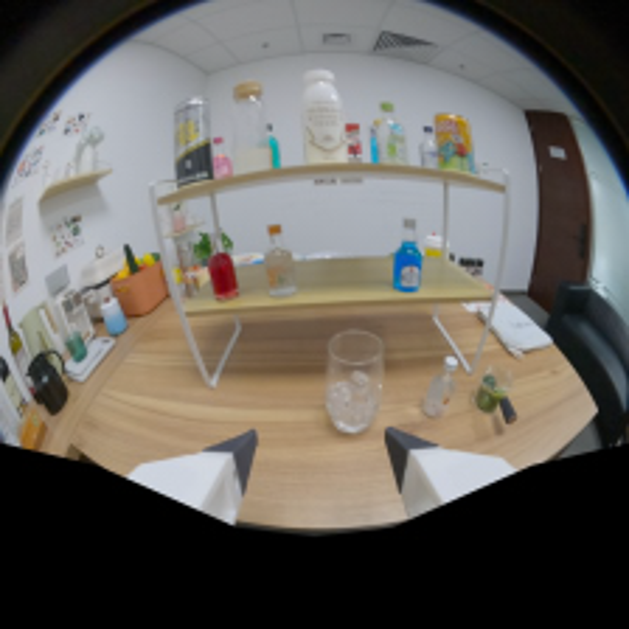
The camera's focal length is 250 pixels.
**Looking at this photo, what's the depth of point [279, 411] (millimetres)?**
355 millimetres

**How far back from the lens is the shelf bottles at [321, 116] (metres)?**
0.210 metres

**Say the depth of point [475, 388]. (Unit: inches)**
13.4 inches

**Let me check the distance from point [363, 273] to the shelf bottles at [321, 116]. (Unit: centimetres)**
25.4 centimetres

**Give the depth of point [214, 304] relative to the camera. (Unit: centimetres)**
33.3 centimetres

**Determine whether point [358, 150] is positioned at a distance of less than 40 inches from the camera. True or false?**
False

